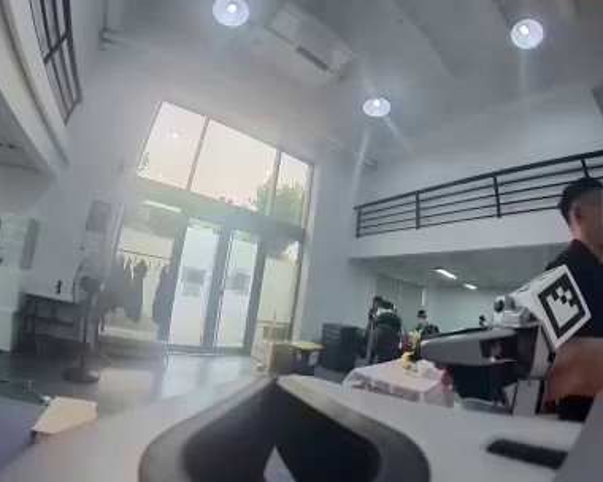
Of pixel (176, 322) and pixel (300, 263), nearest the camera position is pixel (176, 322).
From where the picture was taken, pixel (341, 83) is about 4.4 m away.
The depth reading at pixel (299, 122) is 4.6 m.
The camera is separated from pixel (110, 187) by 2.7 m.
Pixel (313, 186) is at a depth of 5.4 m.
